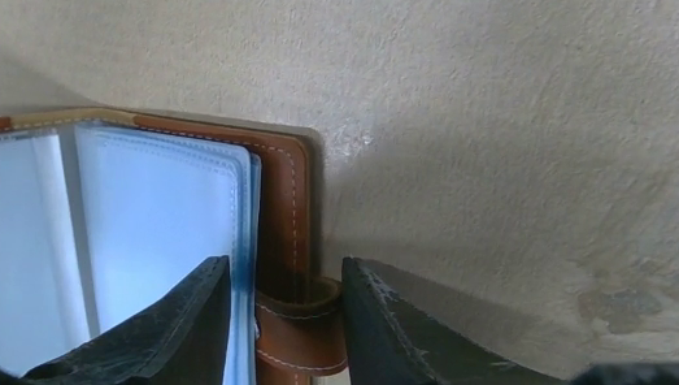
Order pixel (196,193) and pixel (625,288) by distance to the camera: which is closest?
Answer:
Pixel (625,288)
What distance is there between pixel (64,224) and pixel (196,193) in cm?
Answer:
5.7 centimeters
Tell me the distance from the viewpoint to pixel (64,224). Report lengths in cm.
Answer:
17.5 centimeters
I'd like the distance from the camera to pixel (462,375). Report lengths in cm.
Answer:
7.4 centimeters
